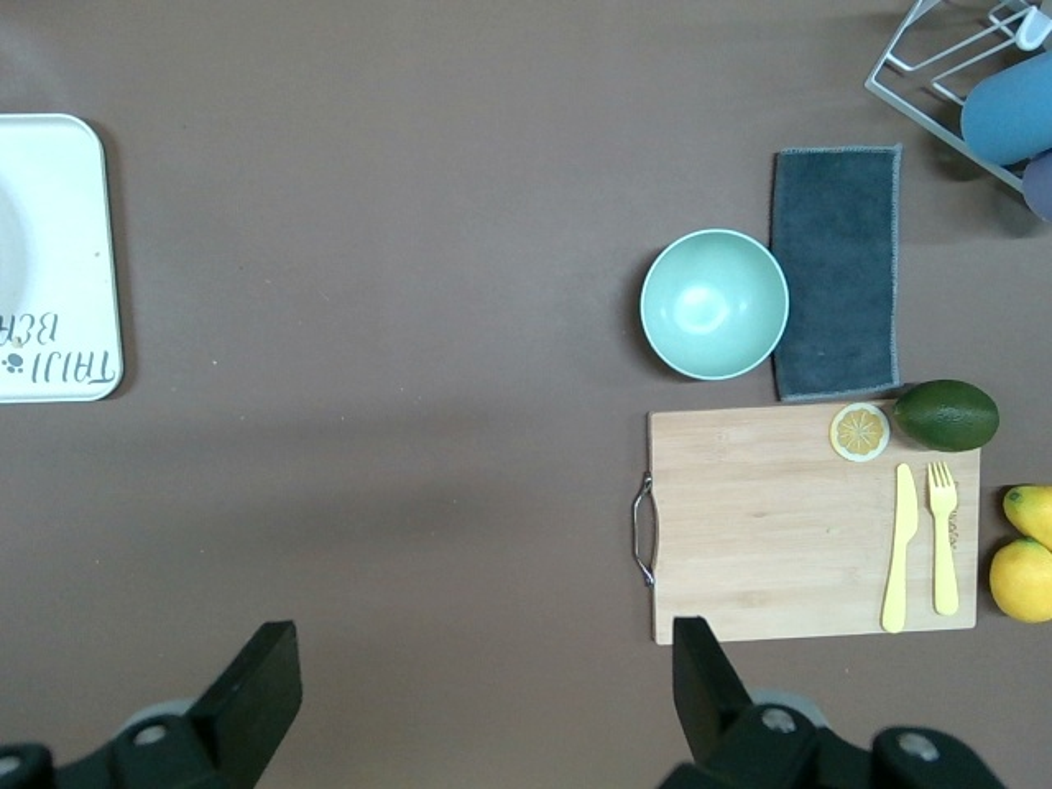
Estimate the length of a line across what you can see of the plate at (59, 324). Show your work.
Real size ≈ 26.7 cm
Edge pixels: (61, 115), (61, 400)
Size in pixels = 400 − 115 = 285 px
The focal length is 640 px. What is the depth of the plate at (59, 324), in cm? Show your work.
Depth = focal length × real size ÷ size in pixels = 640 × 26.7 ÷ 285 = 60.0 cm
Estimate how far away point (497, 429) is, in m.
0.62
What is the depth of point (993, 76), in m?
0.54
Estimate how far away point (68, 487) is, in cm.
62.5
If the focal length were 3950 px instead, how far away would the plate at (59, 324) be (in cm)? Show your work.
Depth = focal length × real size ÷ size in pixels = 3950 × 26.7 ÷ 285 = 370.1 cm
